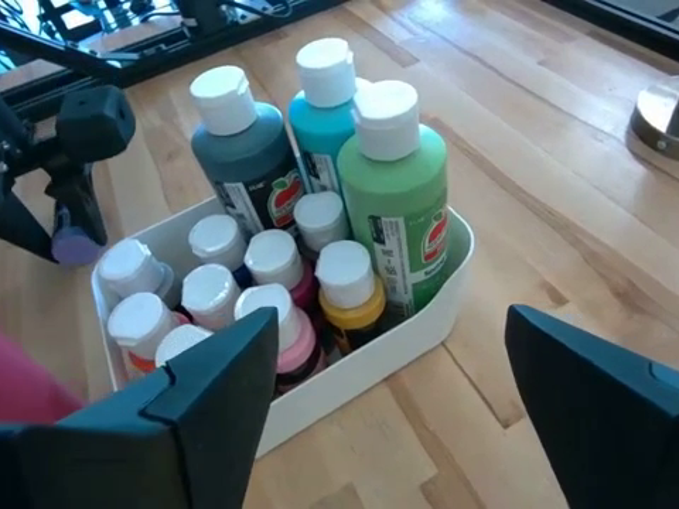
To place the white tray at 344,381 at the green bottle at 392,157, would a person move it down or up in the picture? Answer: Up
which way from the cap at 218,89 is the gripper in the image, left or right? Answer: Right
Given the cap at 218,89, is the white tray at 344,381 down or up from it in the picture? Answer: Down
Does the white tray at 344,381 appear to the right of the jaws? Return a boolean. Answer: False
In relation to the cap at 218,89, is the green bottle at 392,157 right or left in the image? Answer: Right
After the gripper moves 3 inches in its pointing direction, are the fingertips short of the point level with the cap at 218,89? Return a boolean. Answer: True
